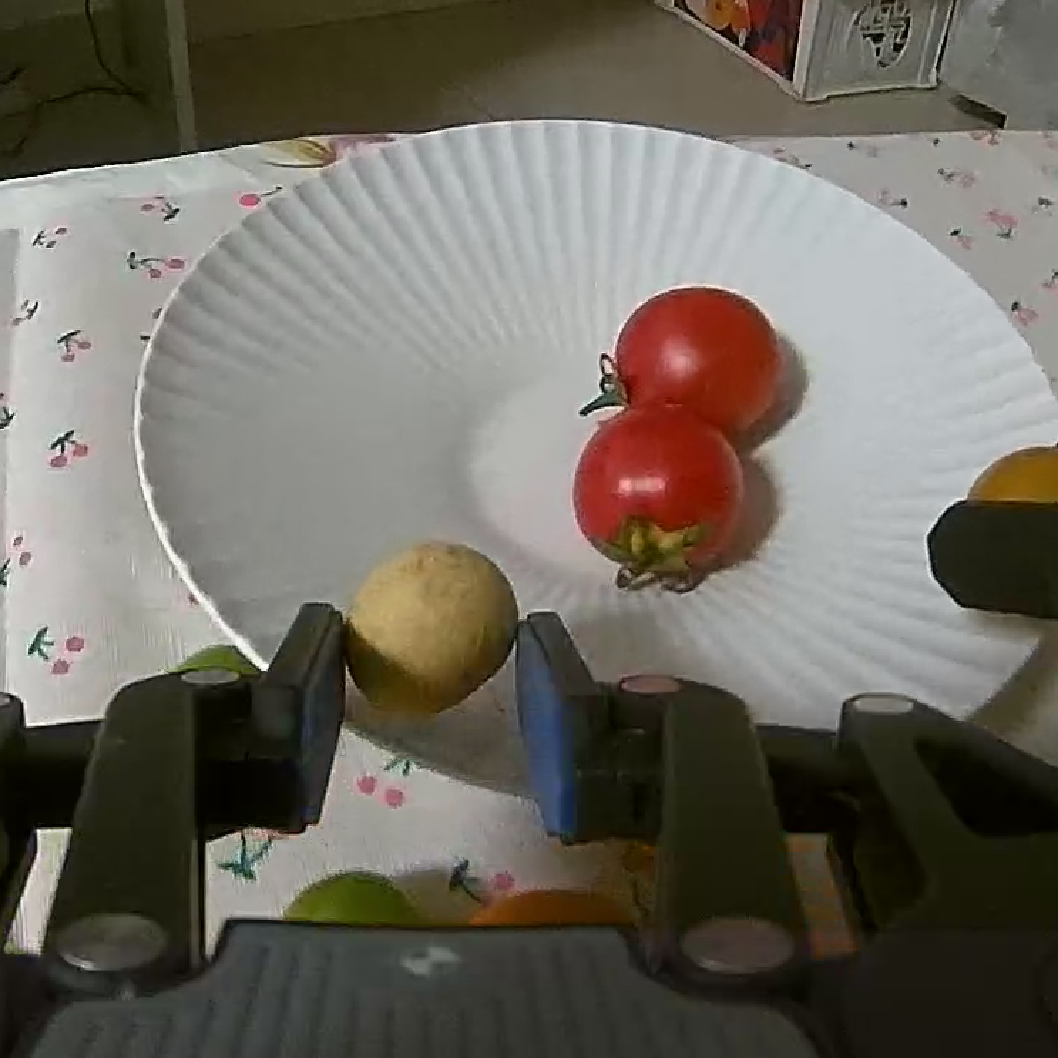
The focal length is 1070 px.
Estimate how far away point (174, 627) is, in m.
0.225
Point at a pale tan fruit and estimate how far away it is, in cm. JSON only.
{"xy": [433, 628], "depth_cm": 14.4}
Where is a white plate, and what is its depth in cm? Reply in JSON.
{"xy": [316, 301], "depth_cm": 26.3}
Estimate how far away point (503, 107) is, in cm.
112.1
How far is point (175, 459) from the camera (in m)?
0.210
